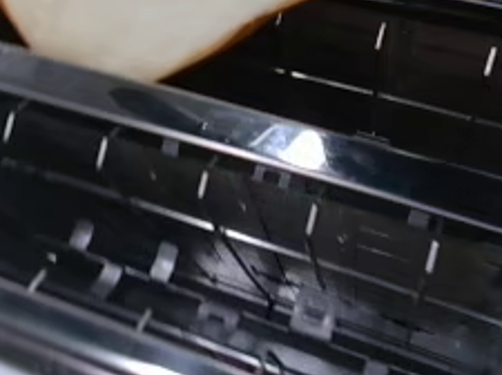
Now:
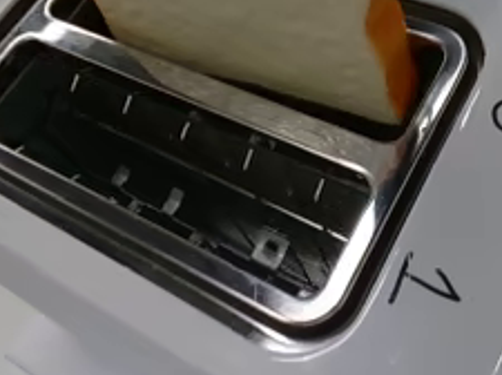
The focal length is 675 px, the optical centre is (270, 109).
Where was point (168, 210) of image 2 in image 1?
[159, 275]
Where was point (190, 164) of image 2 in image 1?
[196, 218]
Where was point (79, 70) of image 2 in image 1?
[13, 107]
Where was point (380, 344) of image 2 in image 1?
out of view
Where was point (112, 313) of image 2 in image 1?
out of view
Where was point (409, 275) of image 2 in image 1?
out of view
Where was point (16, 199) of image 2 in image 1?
out of view
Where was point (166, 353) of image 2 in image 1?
out of view
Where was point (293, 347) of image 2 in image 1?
out of view
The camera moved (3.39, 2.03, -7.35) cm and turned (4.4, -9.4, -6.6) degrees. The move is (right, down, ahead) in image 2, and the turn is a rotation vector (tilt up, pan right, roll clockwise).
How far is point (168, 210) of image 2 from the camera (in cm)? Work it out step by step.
Match in image 1: (159, 275)
Lens distortion: small
Without the rotation = (159, 275) rotated by (-4.4, 9.4, 6.6) degrees = (248, 320)
Parallax in y = 320 - 210 = 110 px
Pixels from centre = 320 - 109 = 211 px
Depth = (focal length * move down - pixels from centre * move ahead) / parallax = (675 * 2.03 - 211 * (-7.35)) / 110 = (1370.25 - (-1550.85)) / 110 = 2921.1 / 110 = 26.6 cm
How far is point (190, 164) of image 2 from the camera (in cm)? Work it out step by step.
Match in image 1: (196, 218)
Lens distortion: small
Without the rotation = (196, 218) rotated by (-4.4, 9.4, 6.6) degrees = (291, 268)
Parallax in y = 268 - 164 = 104 px
Pixels from centre = 268 - 109 = 159 px
Depth = (focal length * move down - pixels from centre * move ahead) / parallax = (675 * 2.03 - 159 * (-7.35)) / 104 = (1370.25 - (-1168.65)) / 104 = 2538.9 / 104 = 24.4 cm
